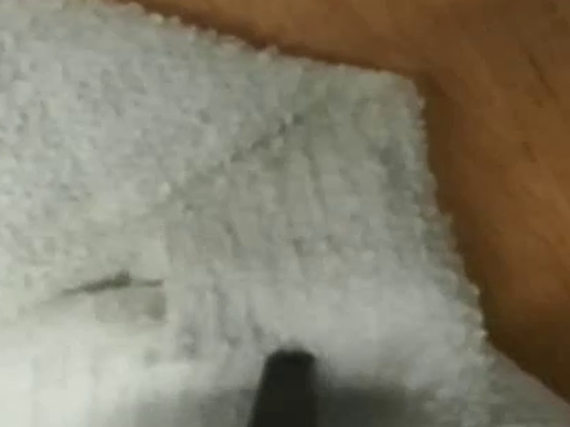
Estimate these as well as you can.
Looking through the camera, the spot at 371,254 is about 155 millimeters away.
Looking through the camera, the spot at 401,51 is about 170 millimeters away.
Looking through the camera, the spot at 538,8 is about 167 millimeters away.
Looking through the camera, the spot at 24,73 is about 159 millimeters away.
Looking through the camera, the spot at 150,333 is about 157 millimeters away.
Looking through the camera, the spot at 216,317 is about 154 millimeters away.
